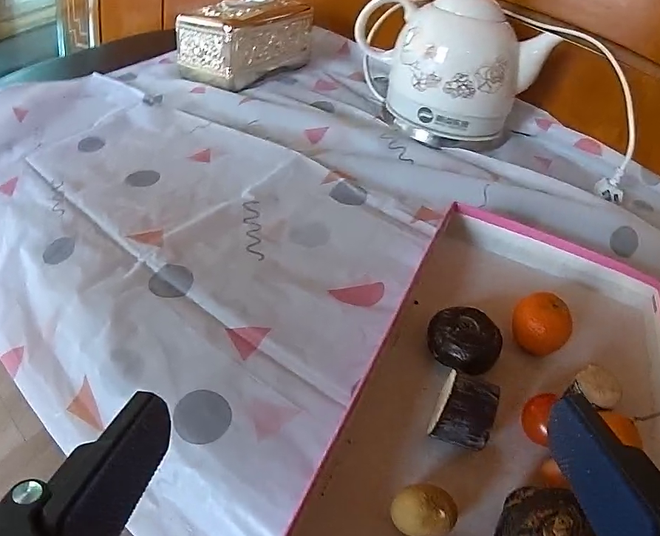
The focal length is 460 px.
farther from camera (the shallow pink-rimmed tray seen at (554, 246) vs the white kettle seen at (454, 72)) ... the white kettle
the gold tissue box seen at (244, 43) minus the spot at (307, 250) depth ... 8 inches
depth gap the spot at (331, 467) vs the small yellowish fruit seen at (423, 510) ... 1 inch
depth to the spot at (613, 223) ... 15 inches
the spot at (205, 333) range from camera ... 10 inches
the gold tissue box seen at (244, 43) to the small yellowish fruit seen at (423, 510) straight line ... 22 inches
the spot at (649, 353) z distance from camera ... 11 inches
distance from camera to the spot at (38, 231) ... 12 inches
